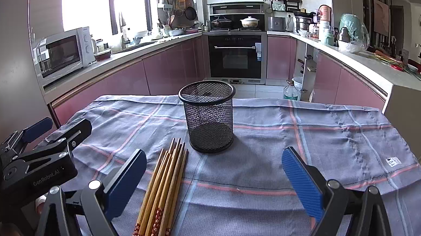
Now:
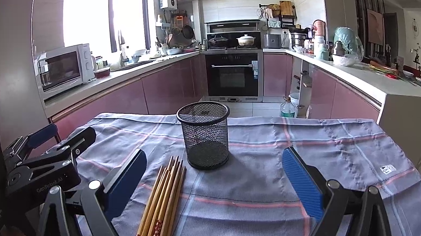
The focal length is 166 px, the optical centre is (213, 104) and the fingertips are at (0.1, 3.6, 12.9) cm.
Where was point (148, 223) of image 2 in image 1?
[148, 211]
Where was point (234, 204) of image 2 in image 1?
[239, 190]
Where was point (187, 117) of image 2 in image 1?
[190, 97]
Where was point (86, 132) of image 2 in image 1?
[82, 125]
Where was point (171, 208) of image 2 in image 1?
[172, 194]
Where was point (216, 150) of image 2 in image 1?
[220, 132]
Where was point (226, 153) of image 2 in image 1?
[231, 135]
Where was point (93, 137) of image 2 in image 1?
[89, 128]
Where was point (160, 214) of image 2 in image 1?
[161, 202]
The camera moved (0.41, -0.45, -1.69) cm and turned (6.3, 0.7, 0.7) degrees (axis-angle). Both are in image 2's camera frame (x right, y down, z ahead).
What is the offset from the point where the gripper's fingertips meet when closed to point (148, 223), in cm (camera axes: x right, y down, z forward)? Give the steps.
Same point in image 1: (148, 211)
Lens distortion: too large to triangulate
Estimated depth ≈ 17.0 cm
Right of the camera ≈ -8.9 cm
Down from the camera ≈ 16.2 cm
Offset = (right, down, depth) - fingertips = (-8.9, 16.2, 17.0) - (0.1, 3.6, 12.9) = (-9.0, 12.6, 4.1) cm
Between the fingers? no
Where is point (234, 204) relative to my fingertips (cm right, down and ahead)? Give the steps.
Same point in image 1: (239, 190)
Lens distortion: too large to triangulate
Estimated depth ≈ 20.5 cm
Right of the camera ≈ 3.1 cm
Down from the camera ≈ 14.3 cm
Offset = (right, down, depth) - fingertips = (3.1, 14.3, 20.5) - (0.1, 3.6, 12.9) = (3.0, 10.7, 7.6) cm
Between the fingers? no
